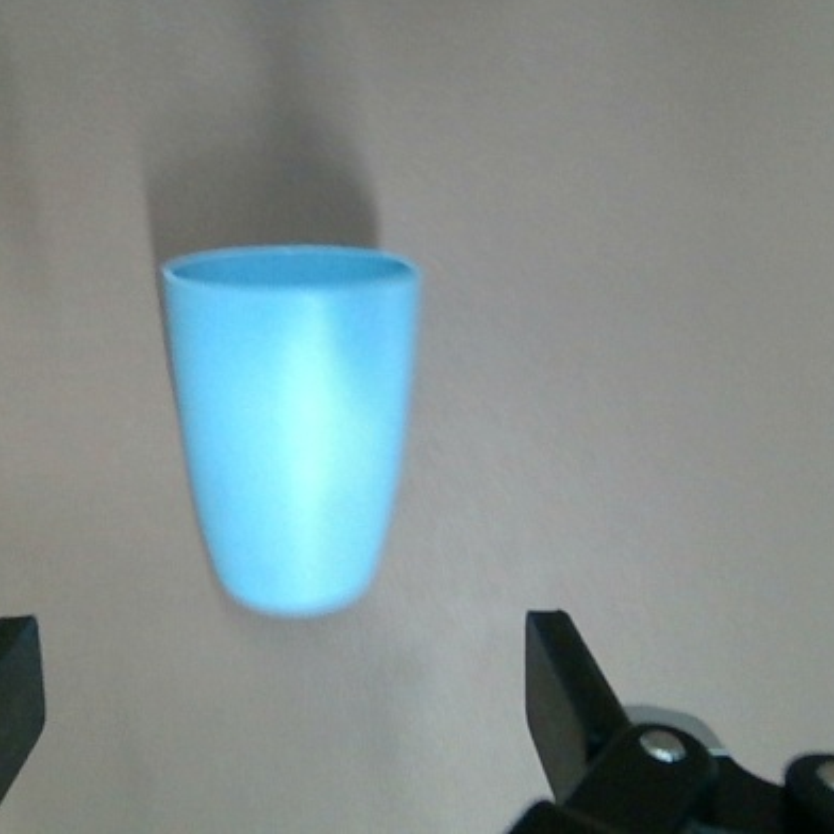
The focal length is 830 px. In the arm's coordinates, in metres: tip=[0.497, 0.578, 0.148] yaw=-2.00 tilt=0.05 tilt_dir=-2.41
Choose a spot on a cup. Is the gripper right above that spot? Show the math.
Cup: at (294, 432)
Going straight down, the gripper lands at: (287, 501)
Error right in the image ≈ 0.003 m
Error up in the image ≈ 0.022 m
Image right, in the arm's axes = (cos(yaw), sin(yaw)) = (cos(-2.00), sin(-2.00)) = (-0.416, -0.909)
Image up, in the arm's axes = (-sin(yaw), cos(yaw)) = (0.909, -0.416)
Move = error right × image right + error up × image up = 0.003 × (-0.416, -0.909) + 0.022 × (0.909, -0.416) = (0.019, -0.012) m
Target = tip + move = (0.497, 0.578) + (0.019, -0.012) = (0.516, 0.566) m
Length of the move = √(0.019² + (-0.012)²) = 0.022 m
Lined up (within 0.02 m)? 0.022 ≥ 0.02, so no
